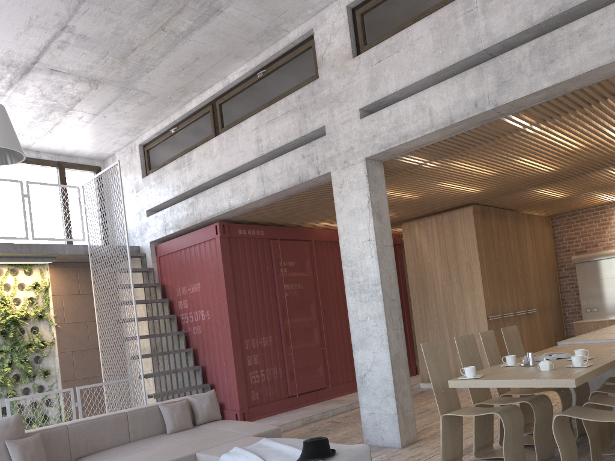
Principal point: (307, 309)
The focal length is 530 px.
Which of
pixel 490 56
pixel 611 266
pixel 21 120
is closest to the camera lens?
pixel 490 56

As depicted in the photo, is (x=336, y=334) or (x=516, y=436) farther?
(x=336, y=334)

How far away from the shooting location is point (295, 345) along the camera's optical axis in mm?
8915

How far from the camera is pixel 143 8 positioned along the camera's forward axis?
5742mm

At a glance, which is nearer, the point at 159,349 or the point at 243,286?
the point at 243,286

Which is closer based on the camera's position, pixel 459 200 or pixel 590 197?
pixel 459 200

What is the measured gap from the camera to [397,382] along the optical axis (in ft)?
19.3

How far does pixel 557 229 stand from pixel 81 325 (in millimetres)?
10291

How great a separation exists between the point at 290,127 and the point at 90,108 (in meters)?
3.42

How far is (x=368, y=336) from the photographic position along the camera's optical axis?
19.8ft

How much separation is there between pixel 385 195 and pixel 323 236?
12.1ft

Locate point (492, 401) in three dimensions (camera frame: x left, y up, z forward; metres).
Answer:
(-1.77, -0.88, 5.04)

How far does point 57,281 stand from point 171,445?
17.7 ft

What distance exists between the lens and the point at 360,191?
19.6 feet

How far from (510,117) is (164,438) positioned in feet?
15.7

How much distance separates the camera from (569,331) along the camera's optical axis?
11951mm

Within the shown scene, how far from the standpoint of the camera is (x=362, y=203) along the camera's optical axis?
19.5 ft

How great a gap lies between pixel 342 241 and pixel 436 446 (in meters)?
2.54

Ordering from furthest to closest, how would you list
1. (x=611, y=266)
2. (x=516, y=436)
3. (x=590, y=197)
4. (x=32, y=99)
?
(x=611, y=266) → (x=590, y=197) → (x=32, y=99) → (x=516, y=436)

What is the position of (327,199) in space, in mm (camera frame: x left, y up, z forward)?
(-285, 1611, 7695)

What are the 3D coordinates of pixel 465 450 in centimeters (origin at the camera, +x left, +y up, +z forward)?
(-163, -145, 543)

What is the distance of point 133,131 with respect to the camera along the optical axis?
9.02 meters

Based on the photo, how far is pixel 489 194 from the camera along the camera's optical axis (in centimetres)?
870
